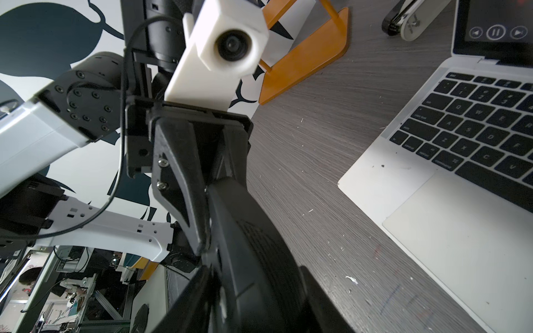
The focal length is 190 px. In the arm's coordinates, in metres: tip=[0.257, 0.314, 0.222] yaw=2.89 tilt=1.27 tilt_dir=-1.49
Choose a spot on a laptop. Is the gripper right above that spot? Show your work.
Laptop: pixel (439, 182)
Where the gripper would land: (393, 301)
Gap right in the picture ≈ 0.092 m
Gap up in the picture ≈ 0.100 m
Picture right, in the arm's axes = (cos(yaw), sin(yaw)) = (cos(2.89), sin(2.89)) = (-0.969, 0.249)
Picture up, in the arm's axes = (-sin(yaw), cos(yaw)) = (-0.249, -0.969)
Move = gap right * picture right + gap up * picture up = 0.092 * (-0.969, 0.249) + 0.100 * (-0.249, -0.969) = (-0.114, -0.074) m
New position = tip + move = (0.257, 0.314) + (-0.114, -0.074) = (0.143, 0.240) m
Distance to move = sqrt((-0.114)^2 + (-0.074)^2) = 0.136 m
Lined up (within 0.02 m)? 0.136 >= 0.02, so no
